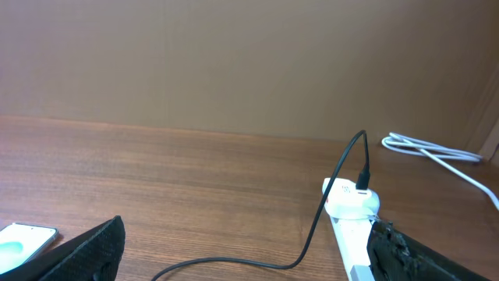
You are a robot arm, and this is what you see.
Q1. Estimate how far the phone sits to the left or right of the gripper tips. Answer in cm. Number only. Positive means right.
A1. -26.8

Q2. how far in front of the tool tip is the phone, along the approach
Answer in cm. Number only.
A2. 15.2

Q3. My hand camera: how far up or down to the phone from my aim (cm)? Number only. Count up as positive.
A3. -16.3

